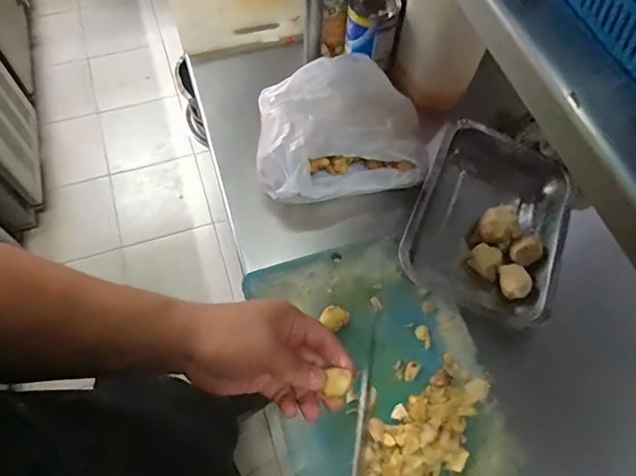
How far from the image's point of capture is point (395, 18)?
67.0cm

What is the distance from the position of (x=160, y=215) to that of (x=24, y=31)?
0.717m

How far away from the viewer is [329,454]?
0.488 meters

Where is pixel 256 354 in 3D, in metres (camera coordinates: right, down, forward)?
(-0.047, 0.089, 0.360)

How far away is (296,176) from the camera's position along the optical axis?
0.569 meters

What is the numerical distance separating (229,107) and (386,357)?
1.484ft

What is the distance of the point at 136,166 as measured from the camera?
5.154ft

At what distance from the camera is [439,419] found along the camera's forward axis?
1.655ft

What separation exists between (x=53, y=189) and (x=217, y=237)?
1.859 ft

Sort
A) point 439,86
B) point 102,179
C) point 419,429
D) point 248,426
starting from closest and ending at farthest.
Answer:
point 419,429 → point 439,86 → point 248,426 → point 102,179

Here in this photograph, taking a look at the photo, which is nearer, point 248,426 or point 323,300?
point 323,300

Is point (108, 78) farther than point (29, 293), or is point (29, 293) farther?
point (108, 78)

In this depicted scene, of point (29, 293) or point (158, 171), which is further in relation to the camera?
point (158, 171)

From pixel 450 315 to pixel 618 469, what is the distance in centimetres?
21.4

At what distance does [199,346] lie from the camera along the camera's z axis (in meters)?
0.360

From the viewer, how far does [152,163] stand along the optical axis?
1.573 meters

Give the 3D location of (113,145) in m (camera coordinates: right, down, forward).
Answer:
(-0.680, -0.307, 1.584)

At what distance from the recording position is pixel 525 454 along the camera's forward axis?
0.497m

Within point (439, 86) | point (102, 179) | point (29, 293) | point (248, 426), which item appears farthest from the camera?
point (102, 179)

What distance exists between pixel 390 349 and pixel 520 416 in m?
0.152

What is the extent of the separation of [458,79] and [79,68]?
4.882ft

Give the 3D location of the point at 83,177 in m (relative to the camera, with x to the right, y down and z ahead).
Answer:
(-0.758, -0.195, 1.536)

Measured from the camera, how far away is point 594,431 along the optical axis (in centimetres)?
49.1
